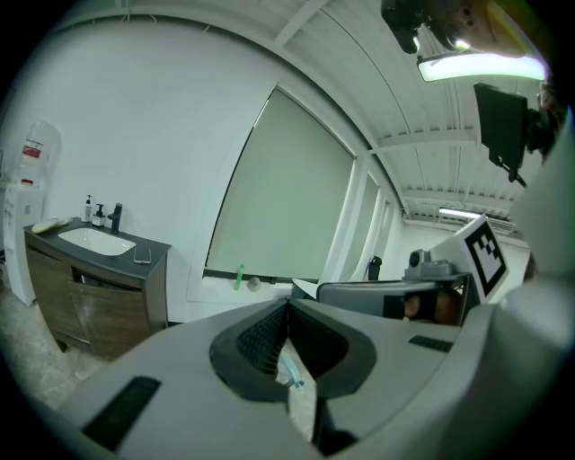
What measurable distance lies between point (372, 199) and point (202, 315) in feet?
10.177

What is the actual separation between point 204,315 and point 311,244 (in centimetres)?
138.7

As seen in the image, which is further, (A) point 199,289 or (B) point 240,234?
(B) point 240,234

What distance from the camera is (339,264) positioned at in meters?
1.852

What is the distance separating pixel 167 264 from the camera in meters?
0.767

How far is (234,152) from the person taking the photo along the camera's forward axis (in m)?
0.900

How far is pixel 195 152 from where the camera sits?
75.6cm

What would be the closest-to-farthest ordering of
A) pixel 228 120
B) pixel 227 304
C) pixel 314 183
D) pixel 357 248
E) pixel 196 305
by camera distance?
1. pixel 228 120
2. pixel 196 305
3. pixel 227 304
4. pixel 314 183
5. pixel 357 248

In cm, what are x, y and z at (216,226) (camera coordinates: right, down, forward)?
(-57.9, -5.0, 109.1)

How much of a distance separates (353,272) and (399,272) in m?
2.358

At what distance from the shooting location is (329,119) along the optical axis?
4.607 ft

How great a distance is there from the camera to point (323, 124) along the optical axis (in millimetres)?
1463

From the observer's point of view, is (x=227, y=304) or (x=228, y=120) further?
(x=227, y=304)

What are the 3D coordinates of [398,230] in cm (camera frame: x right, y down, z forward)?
(327.7, -6.5, 324.8)

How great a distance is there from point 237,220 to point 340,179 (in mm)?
1543

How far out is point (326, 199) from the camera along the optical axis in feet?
5.628

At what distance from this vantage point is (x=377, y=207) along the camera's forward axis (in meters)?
2.429

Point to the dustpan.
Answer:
[290, 368]
